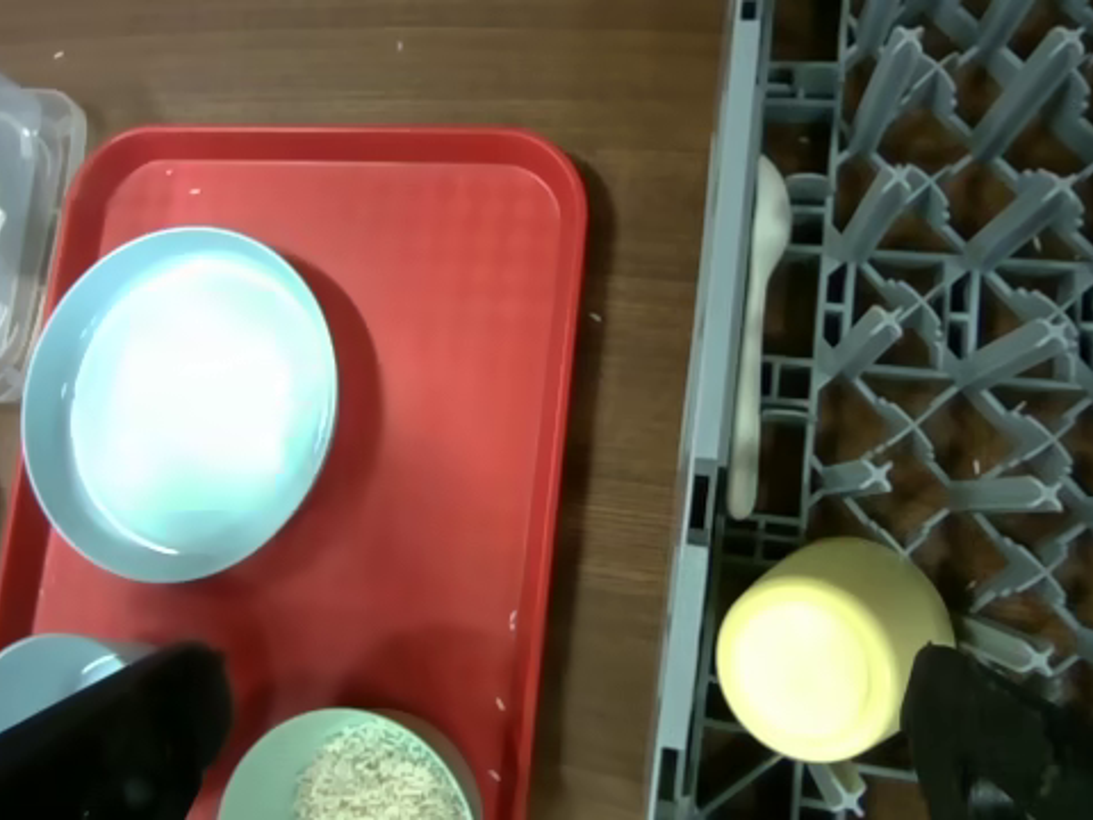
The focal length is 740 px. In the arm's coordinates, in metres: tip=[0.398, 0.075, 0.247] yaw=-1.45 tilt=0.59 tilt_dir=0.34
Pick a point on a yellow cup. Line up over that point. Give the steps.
Yellow cup: pixel (832, 622)
Where the gripper would land: (643, 565)
Error right in the picture ≈ 0.063 m
Error up in the picture ≈ -0.011 m
Picture right, in the arm's axes = (cos(yaw), sin(yaw)) = (cos(-1.45), sin(-1.45)) = (0.121, -0.993)
Picture up, in the arm's axes = (-sin(yaw), cos(yaw)) = (0.993, 0.121)
Move = error right · picture right + error up · picture up = 0.063 · (0.121, -0.993) + (-0.011) · (0.993, 0.121) = (-0.003, -0.064) m
New position = tip + move = (0.398, 0.075) + (-0.003, -0.064) = (0.395, 0.011) m
Length of the move = √((-0.003)² + (-0.064)²) = 0.064 m
Lined up to begin with (within 0.02 m)? 0.064 ≥ 0.02, so no
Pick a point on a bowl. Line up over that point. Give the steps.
Bowl: pixel (181, 406)
Where the gripper would land: (643, 565)
Error right in the picture ≈ -0.245 m
Error up in the picture ≈ 0.080 m
Picture right, in the arm's axes = (cos(yaw), sin(yaw)) = (cos(-1.45), sin(-1.45)) = (0.121, -0.993)
Picture up, in the arm's axes = (-sin(yaw), cos(yaw)) = (0.993, 0.121)
Move = error right · picture right + error up · picture up = -0.245 · (0.121, -0.993) + 0.080 · (0.993, 0.121) = (0.050, 0.253) m
New position = tip + move = (0.398, 0.075) + (0.050, 0.253) = (0.448, 0.328) m
Length of the move = √(0.050² + 0.253²) = 0.258 m
Lined up to begin with (within 0.02 m)? 0.258 ≥ 0.02, so no
